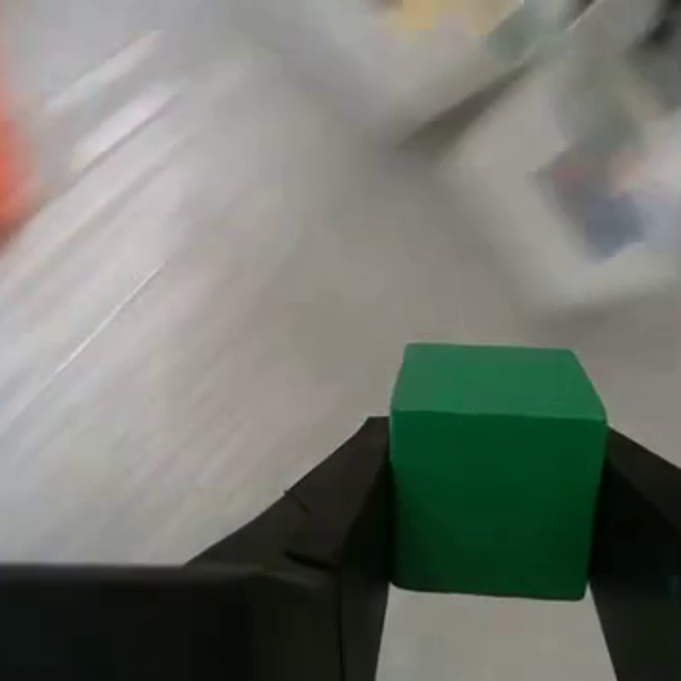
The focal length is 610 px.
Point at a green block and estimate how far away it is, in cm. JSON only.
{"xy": [498, 413], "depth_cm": 8.3}
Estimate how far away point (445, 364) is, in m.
0.101
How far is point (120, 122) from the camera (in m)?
0.218
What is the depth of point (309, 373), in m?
0.240
